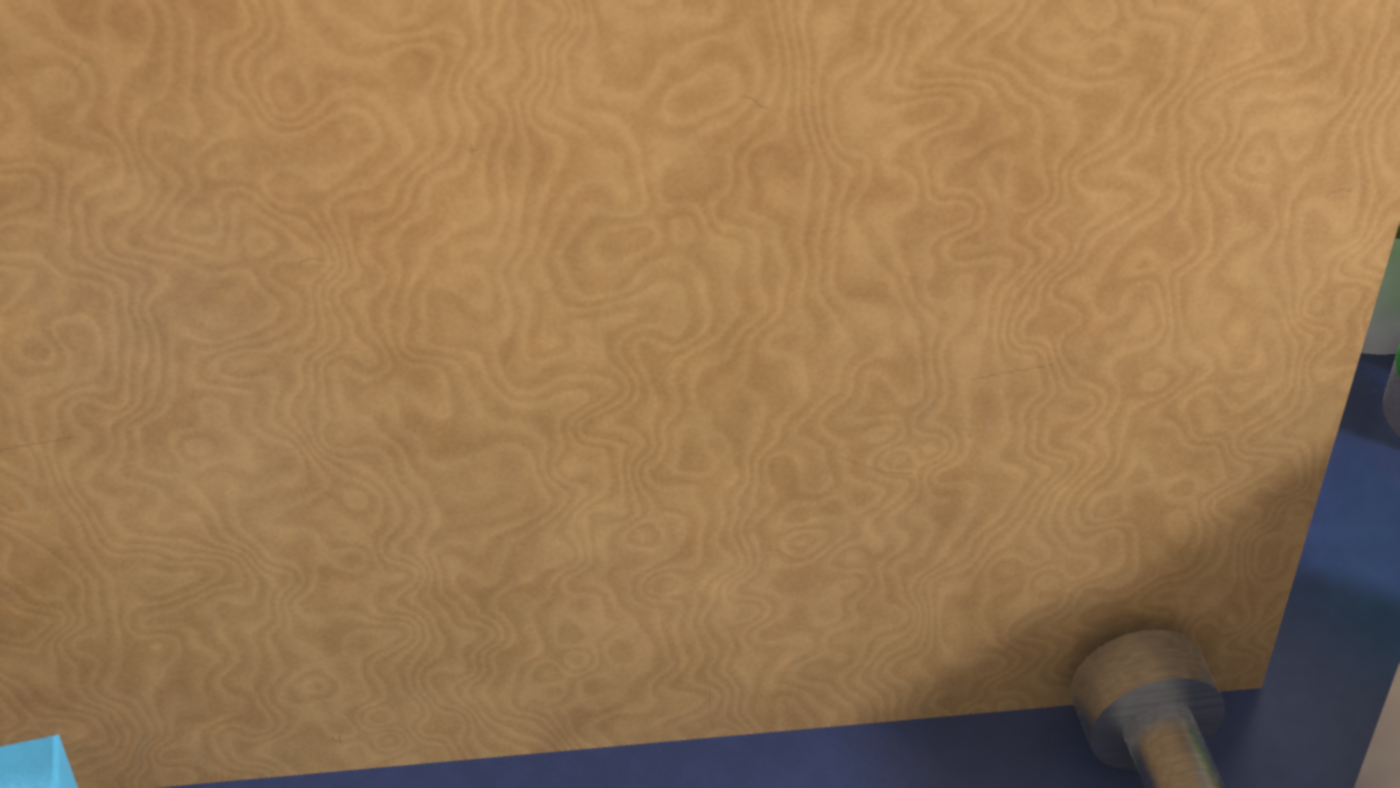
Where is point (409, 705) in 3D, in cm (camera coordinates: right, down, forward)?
(-6.3, 6.8, 39.6)

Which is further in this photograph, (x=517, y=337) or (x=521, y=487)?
(x=521, y=487)

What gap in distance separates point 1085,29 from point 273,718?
0.223 meters

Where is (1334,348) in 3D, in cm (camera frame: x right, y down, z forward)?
(12.5, -0.9, 35.9)

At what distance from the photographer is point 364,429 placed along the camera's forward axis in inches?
13.56

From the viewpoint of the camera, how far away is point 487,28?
0.293m

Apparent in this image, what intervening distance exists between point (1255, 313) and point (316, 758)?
0.727 ft

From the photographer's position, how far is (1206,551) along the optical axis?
0.393 m

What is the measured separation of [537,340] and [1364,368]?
0.926 feet

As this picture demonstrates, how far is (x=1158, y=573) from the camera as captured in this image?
0.395 m

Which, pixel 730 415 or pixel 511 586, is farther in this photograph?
pixel 511 586

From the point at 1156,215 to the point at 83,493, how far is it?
208 millimetres

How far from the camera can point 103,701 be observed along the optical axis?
38.4cm

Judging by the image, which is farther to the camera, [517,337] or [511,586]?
[511,586]

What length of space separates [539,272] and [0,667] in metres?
0.148

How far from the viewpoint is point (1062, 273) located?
33.9 centimetres

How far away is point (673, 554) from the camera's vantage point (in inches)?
14.77

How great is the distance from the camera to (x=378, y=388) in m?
0.338

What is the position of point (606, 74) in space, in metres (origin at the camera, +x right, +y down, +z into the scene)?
(-0.015, -0.053, 0.301)

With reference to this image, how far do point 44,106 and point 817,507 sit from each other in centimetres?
16.6

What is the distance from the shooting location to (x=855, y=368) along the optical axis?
0.348m
